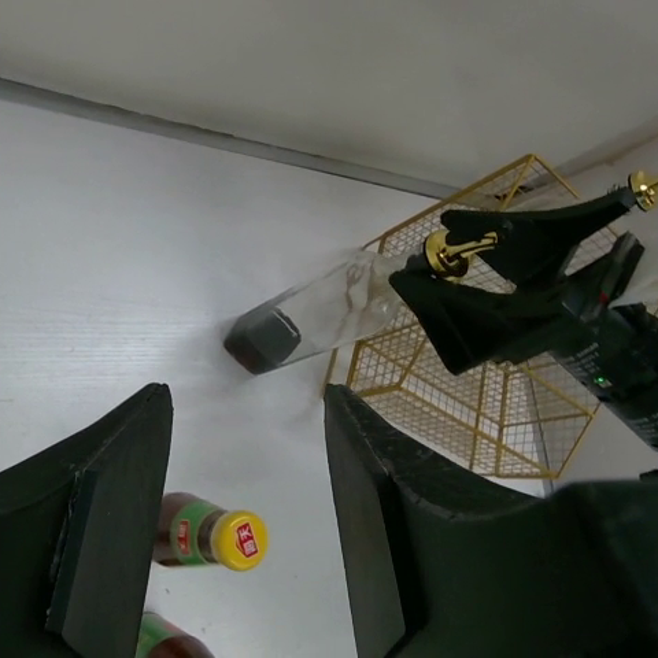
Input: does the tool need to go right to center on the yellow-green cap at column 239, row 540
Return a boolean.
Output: False
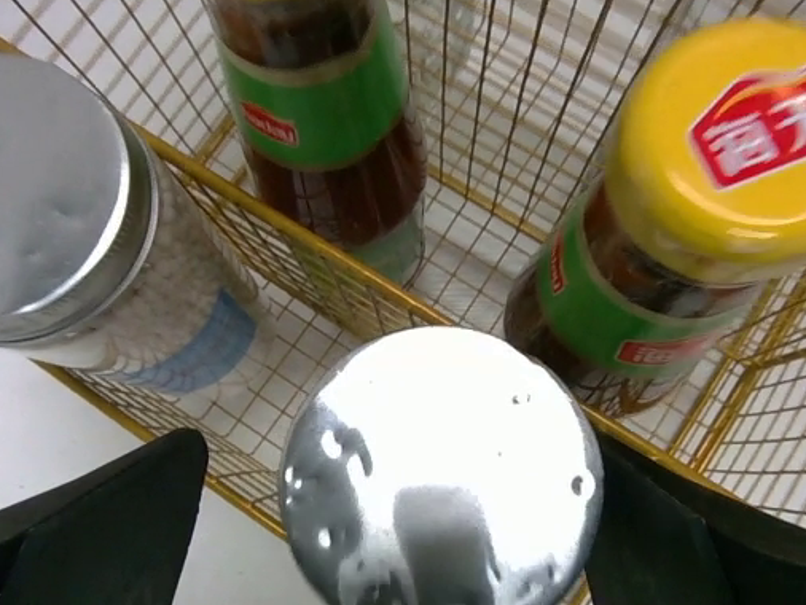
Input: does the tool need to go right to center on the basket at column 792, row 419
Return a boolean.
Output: True
